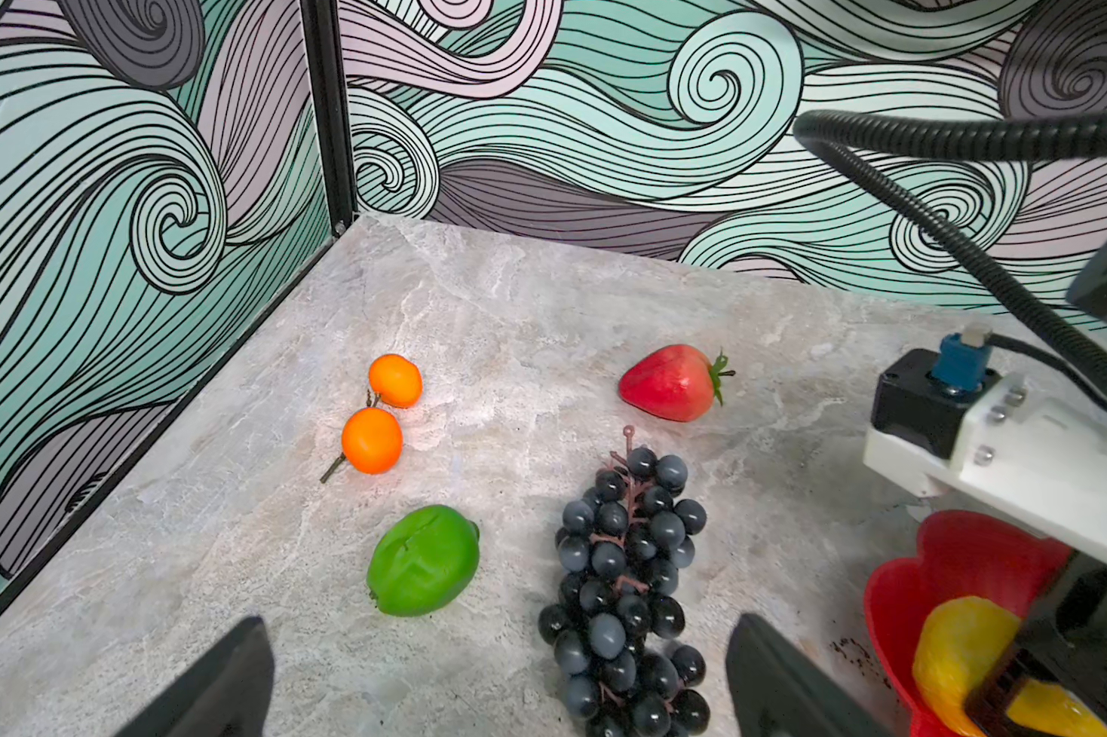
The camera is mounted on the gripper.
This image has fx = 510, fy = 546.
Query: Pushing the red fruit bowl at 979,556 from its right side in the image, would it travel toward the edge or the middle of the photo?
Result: The middle.
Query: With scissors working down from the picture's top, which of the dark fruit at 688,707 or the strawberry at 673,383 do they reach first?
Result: The strawberry.
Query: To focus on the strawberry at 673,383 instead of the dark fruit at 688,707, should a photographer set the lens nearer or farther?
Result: Farther.
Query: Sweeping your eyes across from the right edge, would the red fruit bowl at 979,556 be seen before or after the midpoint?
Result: Before.
